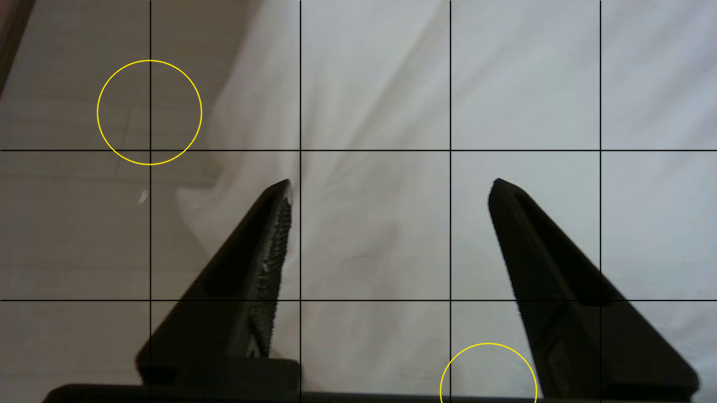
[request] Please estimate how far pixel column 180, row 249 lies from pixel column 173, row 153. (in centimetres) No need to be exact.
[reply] 23 centimetres.
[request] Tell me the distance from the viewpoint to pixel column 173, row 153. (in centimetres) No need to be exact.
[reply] 84 centimetres.
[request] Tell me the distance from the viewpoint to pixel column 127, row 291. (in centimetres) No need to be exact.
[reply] 73 centimetres.
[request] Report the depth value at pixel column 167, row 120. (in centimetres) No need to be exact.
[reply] 87 centimetres.
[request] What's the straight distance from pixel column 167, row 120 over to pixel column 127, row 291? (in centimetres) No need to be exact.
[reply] 40 centimetres.
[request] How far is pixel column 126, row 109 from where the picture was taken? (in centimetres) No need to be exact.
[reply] 85 centimetres.
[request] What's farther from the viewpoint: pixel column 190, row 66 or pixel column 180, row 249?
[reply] Pixel column 190, row 66.
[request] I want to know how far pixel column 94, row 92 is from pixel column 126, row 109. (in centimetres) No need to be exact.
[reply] 8 centimetres.
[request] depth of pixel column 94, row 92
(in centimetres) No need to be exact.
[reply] 85 centimetres.
